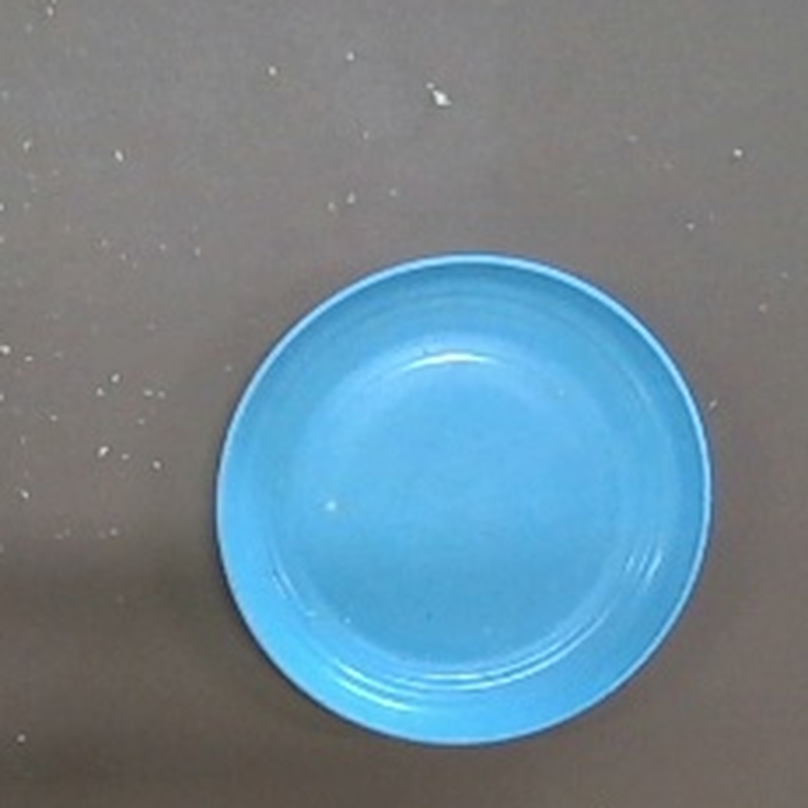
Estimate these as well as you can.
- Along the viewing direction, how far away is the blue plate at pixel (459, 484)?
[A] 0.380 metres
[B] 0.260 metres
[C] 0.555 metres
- [C]
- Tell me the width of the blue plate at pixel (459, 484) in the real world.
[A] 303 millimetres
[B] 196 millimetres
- [B]
